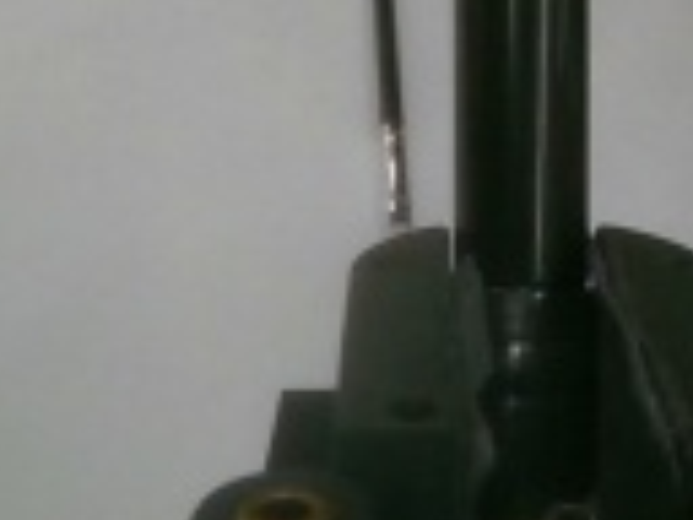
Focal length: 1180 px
Q: What's the camera depth reading for point <646, 197>?
A. 0.081 metres B. 0.297 metres C. 0.042 metres D. 0.155 metres
A: B
Q: does point <636, 268> sit further than 0.057 metres away from the lens
A. No B. Yes
A: B
Q: What's the range from the camera to point <668, 501>?
A. 0.154 metres B. 0.074 metres C. 0.321 metres
A: B
Q: camera to point <230, 241> distance pls
A. 0.099 metres B. 0.164 metres C. 0.445 metres D. 0.270 metres
A: D
Q: Would point <208, 479> be farther from the viewpoint than point <322, 186>?
A. Yes B. No
A: B
Q: I'm wondering how far point <636, 268> is from point <230, 241>.
A. 0.327 metres B. 0.183 metres C. 0.058 metres D. 0.103 metres
A: B
